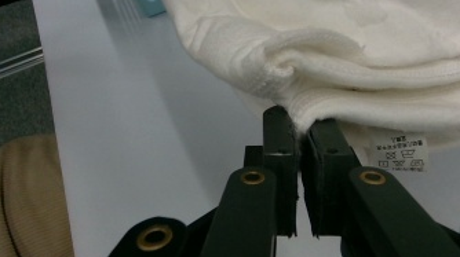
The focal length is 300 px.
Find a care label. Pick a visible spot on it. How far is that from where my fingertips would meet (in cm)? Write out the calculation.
Where the fingertips would meet: at (293, 127), depth: about 11.2 cm
Care label: at (398, 147), depth: about 11.5 cm
Forward = object depth - fingertip depth = 11.5 - 11.2 = 0.3 cm
Right of the fingertips: about 4.1 cm
Down from the fingertips: about 0.8 cm
Total distance = sqrt(forward^2 + right^2 + down^2) = sqrt(0.3^2 + 4.1^2 + 0.8^2) = 4.2 cm
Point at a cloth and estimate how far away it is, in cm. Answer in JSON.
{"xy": [291, 37], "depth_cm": 9.2}
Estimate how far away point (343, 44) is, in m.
0.100
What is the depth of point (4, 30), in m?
1.243
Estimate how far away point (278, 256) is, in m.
0.171
